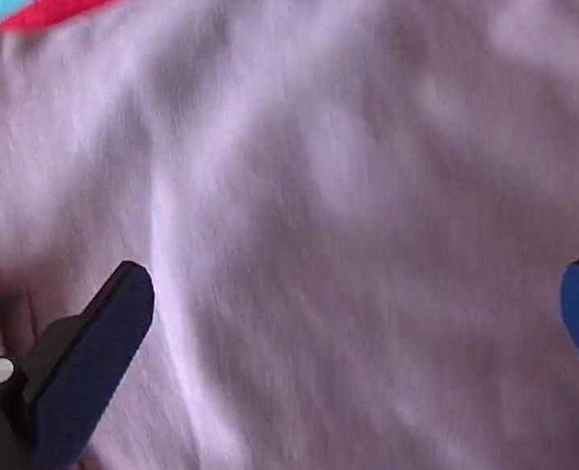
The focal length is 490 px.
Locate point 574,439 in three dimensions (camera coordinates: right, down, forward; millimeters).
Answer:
(71, 58, 107)

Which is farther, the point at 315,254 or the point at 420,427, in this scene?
the point at 315,254

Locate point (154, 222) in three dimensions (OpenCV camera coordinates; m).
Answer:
(-0.043, -0.003, 0.152)

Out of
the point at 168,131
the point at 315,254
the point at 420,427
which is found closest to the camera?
the point at 420,427

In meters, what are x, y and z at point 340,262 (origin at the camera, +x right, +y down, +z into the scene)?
(0.014, 0.008, 0.138)

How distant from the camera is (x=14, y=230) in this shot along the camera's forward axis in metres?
0.16

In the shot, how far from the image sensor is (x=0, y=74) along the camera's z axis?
0.19 meters

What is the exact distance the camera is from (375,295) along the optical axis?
13.3 centimetres

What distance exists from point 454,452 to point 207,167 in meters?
0.11

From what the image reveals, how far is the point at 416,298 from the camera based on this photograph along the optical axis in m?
0.13

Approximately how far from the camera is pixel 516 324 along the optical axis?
0.12m

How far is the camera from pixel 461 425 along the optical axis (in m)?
0.12

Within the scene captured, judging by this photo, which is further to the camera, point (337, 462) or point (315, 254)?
point (315, 254)

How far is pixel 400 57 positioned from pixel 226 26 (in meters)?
0.07

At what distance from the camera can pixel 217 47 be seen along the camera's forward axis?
176 millimetres

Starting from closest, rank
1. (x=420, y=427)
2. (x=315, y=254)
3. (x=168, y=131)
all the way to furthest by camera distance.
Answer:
(x=420, y=427) → (x=315, y=254) → (x=168, y=131)

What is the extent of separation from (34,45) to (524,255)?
21.6 centimetres

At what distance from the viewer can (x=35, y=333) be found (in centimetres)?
14.3

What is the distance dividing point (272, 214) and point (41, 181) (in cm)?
9.0

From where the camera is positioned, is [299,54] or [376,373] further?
[299,54]

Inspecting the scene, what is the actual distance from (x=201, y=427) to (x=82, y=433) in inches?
1.91

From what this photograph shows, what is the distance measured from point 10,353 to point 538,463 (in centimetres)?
15.7

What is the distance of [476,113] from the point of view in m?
0.15
